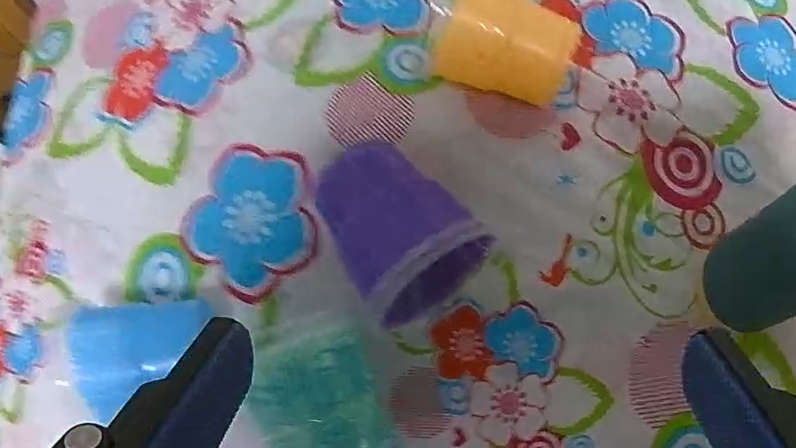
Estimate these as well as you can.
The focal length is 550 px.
What is the length of the purple cup at its widest or tallest, whichever is longer?
1. 0.204 m 2. 0.092 m 3. 0.137 m
Answer: 2
